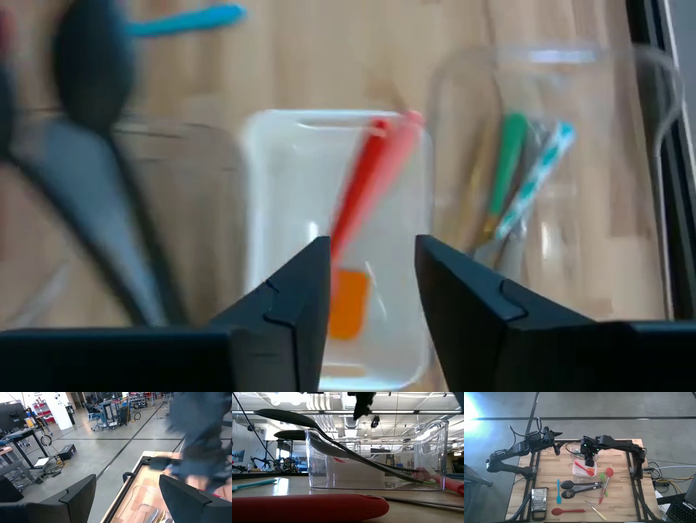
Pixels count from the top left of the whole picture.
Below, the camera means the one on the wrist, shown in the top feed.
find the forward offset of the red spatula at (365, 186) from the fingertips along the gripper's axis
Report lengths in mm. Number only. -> 159
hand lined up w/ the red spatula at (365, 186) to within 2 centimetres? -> No
